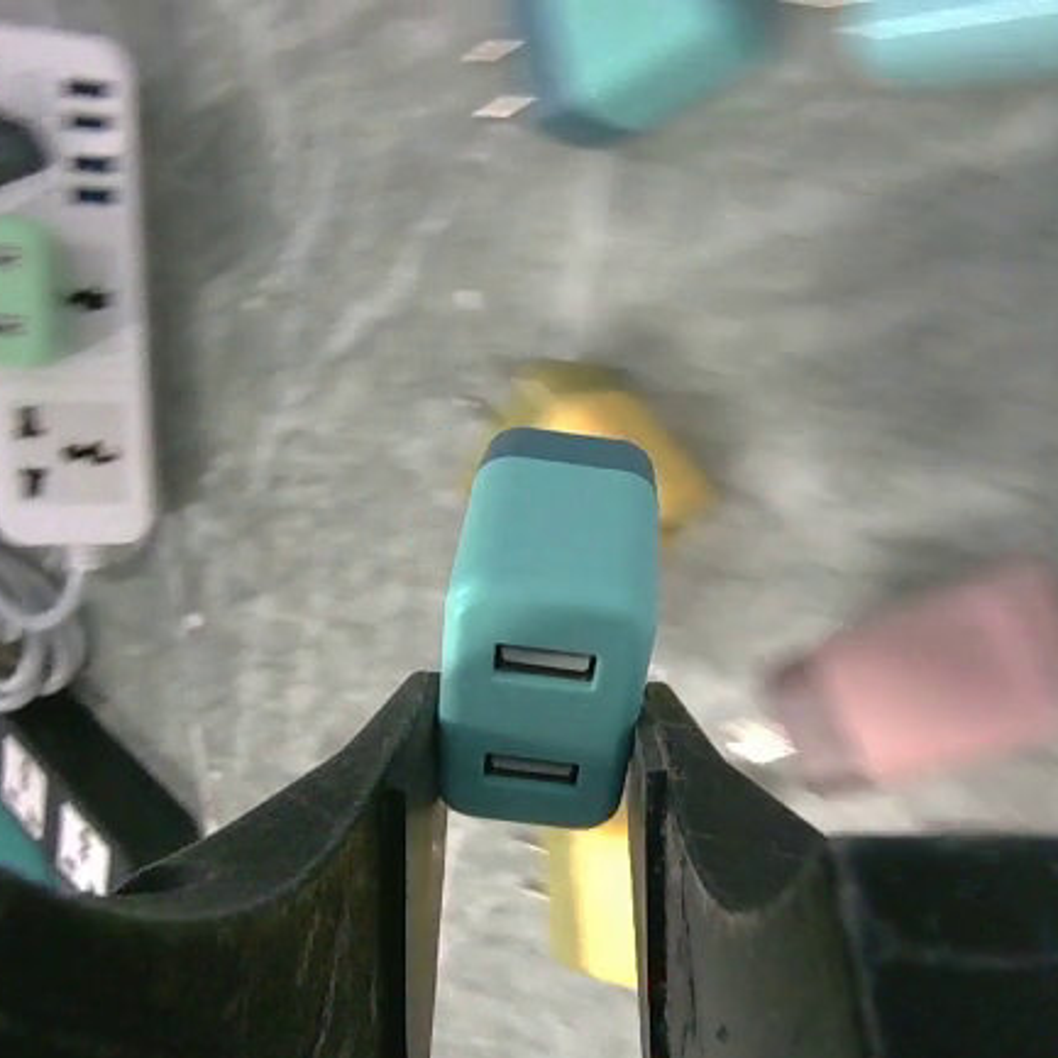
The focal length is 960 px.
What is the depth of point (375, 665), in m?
0.297
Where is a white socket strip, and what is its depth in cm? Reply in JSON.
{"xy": [67, 441], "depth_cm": 31.3}
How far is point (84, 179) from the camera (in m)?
0.296
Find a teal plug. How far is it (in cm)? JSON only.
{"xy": [550, 609], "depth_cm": 11.6}
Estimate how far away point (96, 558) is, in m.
0.350
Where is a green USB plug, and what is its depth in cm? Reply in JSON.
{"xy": [1, 299], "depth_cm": 26.0}
